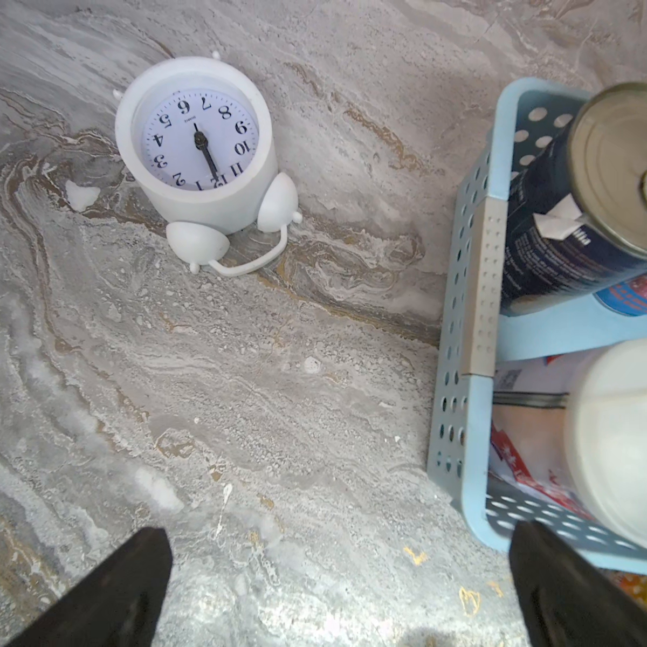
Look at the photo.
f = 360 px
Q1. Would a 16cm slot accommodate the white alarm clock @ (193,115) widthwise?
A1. yes

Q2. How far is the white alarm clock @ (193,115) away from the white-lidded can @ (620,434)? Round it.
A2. 26cm

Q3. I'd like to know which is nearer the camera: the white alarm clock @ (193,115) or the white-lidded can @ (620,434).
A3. the white-lidded can

